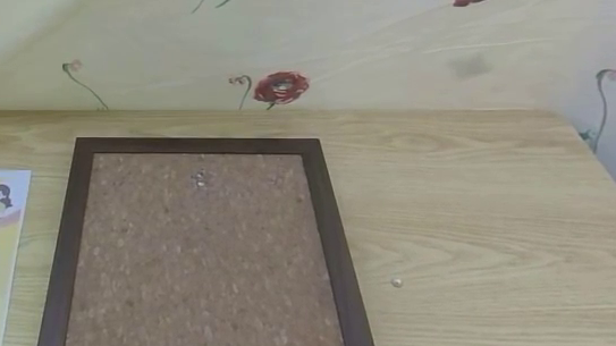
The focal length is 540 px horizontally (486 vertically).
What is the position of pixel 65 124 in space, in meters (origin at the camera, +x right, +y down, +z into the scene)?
(-0.312, -0.065, 0.660)

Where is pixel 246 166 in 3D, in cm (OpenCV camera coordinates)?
(-7.0, -0.7, 64.7)

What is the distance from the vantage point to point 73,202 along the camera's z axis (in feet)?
1.883

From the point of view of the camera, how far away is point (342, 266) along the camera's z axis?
0.582 metres

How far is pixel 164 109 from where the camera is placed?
27.87 inches

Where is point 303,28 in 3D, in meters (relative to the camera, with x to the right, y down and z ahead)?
(-0.002, -0.179, 0.611)

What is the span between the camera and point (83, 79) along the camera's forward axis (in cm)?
62.9

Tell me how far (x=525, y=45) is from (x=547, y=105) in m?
0.128

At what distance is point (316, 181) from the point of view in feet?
2.140

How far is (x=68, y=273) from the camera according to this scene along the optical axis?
0.523 m

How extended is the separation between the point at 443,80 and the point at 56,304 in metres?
0.542

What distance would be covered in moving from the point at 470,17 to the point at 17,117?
572mm

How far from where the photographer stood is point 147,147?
64.5 centimetres

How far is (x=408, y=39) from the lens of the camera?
659 mm

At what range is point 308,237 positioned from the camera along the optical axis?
0.605 meters

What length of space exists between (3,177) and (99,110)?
6.59 inches
